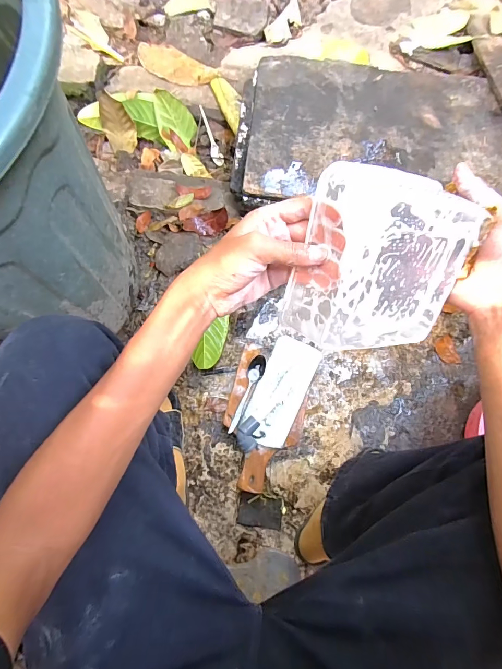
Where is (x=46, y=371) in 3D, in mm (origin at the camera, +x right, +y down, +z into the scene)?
(-173, 32, 294)

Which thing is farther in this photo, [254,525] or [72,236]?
[254,525]

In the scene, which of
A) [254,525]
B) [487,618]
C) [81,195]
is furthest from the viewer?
[254,525]

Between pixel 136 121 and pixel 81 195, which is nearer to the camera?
pixel 81 195

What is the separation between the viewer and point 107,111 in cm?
97.2

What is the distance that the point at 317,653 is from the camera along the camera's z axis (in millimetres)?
342

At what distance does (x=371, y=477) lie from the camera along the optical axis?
539 millimetres

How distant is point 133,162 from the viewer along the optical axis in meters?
1.02

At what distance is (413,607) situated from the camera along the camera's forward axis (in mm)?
318

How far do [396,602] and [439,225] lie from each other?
1.126 feet

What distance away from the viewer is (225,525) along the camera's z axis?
69.5 cm

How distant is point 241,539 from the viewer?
0.69 metres

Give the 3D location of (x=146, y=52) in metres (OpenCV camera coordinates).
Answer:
(-0.308, -0.829, 1.024)

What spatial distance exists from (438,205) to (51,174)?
1.272 feet

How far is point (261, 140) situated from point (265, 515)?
866mm

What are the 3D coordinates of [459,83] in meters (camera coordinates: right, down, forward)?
(0.565, -0.680, 0.942)

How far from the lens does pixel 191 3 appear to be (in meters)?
1.09

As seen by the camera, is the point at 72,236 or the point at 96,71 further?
the point at 96,71

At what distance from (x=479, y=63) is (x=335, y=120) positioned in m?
0.52

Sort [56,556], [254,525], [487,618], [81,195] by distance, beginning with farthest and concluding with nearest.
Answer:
1. [254,525]
2. [81,195]
3. [487,618]
4. [56,556]

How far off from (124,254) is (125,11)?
96.7cm

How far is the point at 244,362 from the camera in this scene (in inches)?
30.31

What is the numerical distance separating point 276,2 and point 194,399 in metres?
1.29
